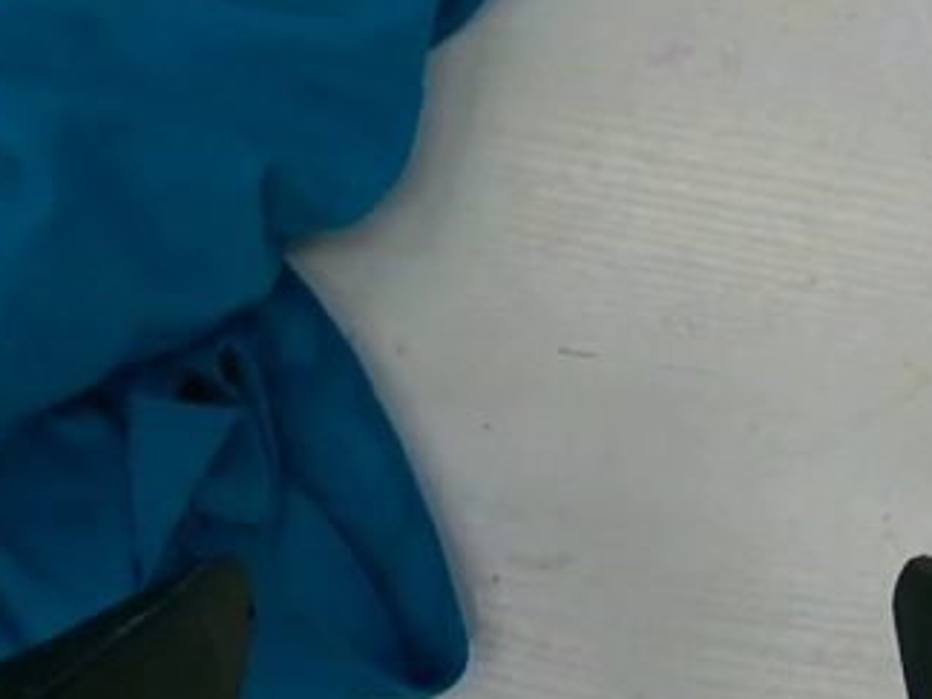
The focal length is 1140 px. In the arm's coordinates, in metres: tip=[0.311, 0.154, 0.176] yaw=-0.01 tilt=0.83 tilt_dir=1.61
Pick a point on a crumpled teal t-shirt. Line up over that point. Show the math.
Crumpled teal t-shirt: at (15, 174)
Going straight down, the gripper lands at: (603, 488)
Offset right in the picture ≈ -0.119 m
Offset up in the picture ≈ 0.070 m
Picture right, in the arm's axes = (cos(yaw), sin(yaw)) = (cos(-0.01), sin(-0.01)) = (1.000, -0.010)
Picture up, in the arm's axes = (-sin(yaw), cos(yaw)) = (0.010, 1.000)
Move = offset right × picture right + offset up × picture up = -0.119 × (1.000, -0.010) + 0.070 × (0.010, 1.000) = (-0.118, 0.071) m
Goal = tip + move = (0.311, 0.154) + (-0.118, 0.071) = (0.193, 0.225) m
Distance to move = √((-0.118)² + 0.071²) = 0.138 m
Lined up before moving (within 0.02 m)? 0.138 ≥ 0.02, so no
